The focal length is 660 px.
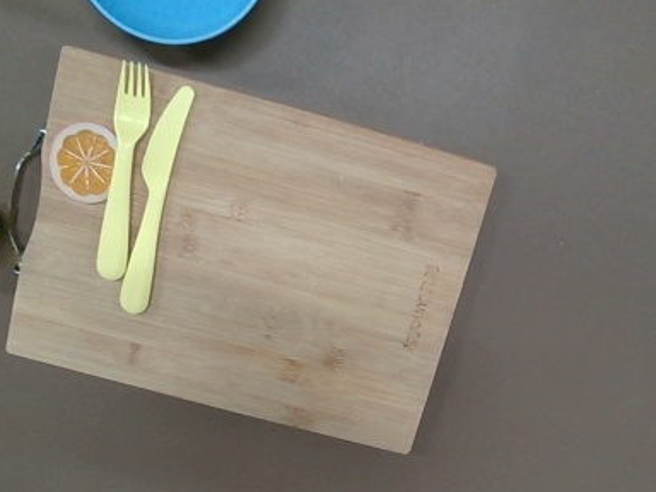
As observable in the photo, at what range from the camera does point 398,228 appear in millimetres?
499

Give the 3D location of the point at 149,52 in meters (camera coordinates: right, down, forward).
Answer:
(-0.130, -0.141, 0.498)

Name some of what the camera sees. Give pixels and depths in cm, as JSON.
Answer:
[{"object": "cutting board", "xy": [279, 286], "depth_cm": 50.6}]

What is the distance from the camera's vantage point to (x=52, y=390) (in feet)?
1.73

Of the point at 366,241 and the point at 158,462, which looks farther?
the point at 158,462

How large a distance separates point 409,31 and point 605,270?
238 millimetres

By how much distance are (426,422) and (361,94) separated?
0.864 ft

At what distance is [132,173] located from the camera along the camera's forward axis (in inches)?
19.47

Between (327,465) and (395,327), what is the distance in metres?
0.13

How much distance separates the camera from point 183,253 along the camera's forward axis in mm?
505

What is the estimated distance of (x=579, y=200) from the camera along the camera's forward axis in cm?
50.7

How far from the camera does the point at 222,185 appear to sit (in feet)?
1.63

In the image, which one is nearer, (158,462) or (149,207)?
(149,207)

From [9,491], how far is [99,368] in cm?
13.8

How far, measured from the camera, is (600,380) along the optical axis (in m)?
0.52

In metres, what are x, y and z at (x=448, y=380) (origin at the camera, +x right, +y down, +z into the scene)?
(0.097, 0.108, 0.525)

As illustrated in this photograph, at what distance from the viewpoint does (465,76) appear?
498 millimetres
